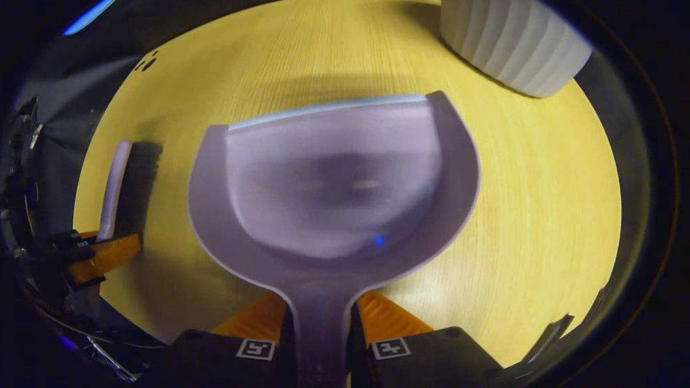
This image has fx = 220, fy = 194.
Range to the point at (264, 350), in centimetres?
5.9 centimetres, roughly.
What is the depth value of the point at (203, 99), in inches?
I'd estimate 9.3 inches.
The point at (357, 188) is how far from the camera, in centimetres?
17.1 centimetres.
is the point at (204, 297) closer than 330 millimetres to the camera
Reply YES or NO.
YES
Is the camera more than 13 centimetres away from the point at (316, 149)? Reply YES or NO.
YES
